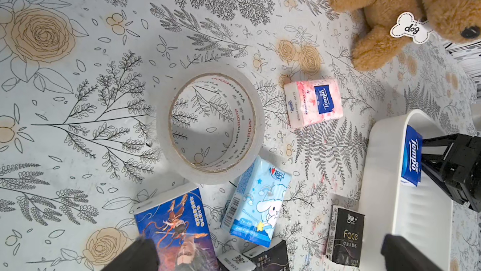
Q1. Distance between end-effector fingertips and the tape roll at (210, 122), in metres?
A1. About 0.173 m

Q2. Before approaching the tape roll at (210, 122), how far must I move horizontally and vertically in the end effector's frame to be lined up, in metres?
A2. 0.056 m left, 0.039 m down

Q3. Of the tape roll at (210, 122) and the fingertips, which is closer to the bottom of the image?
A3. The fingertips

